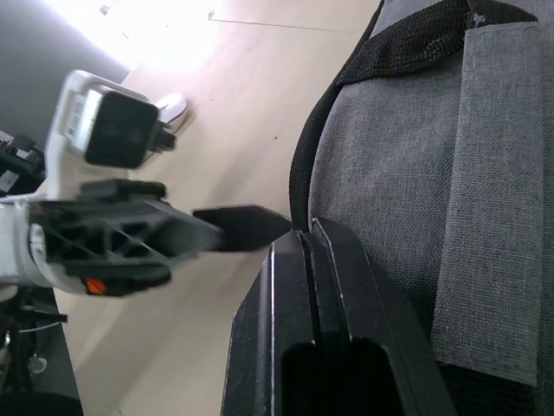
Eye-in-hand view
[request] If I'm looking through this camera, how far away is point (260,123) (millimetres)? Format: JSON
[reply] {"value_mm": 317}
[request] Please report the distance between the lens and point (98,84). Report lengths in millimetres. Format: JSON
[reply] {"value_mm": 164}
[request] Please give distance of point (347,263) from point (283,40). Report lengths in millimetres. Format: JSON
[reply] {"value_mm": 353}
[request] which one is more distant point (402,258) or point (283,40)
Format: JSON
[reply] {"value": "point (283,40)"}
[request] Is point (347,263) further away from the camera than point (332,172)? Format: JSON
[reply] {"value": false}
